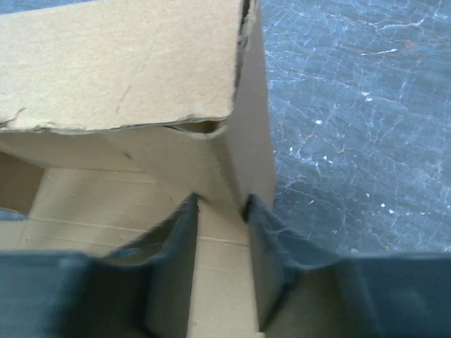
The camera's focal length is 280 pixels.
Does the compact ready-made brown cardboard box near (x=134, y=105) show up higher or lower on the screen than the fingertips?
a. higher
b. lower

a.

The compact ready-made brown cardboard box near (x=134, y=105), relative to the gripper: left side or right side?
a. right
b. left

b.

